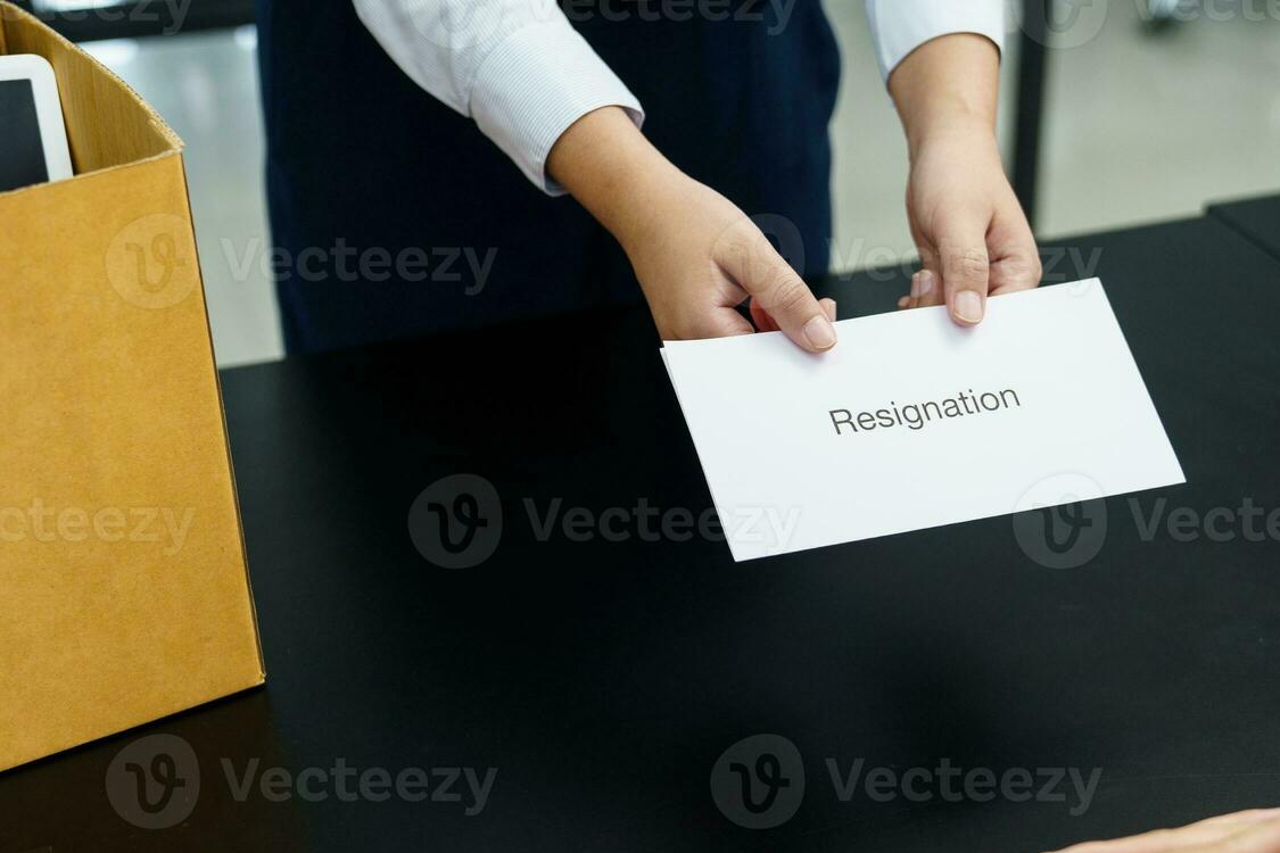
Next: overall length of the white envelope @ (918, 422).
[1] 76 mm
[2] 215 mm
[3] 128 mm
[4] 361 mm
2
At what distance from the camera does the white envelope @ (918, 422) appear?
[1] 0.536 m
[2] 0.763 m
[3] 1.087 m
3
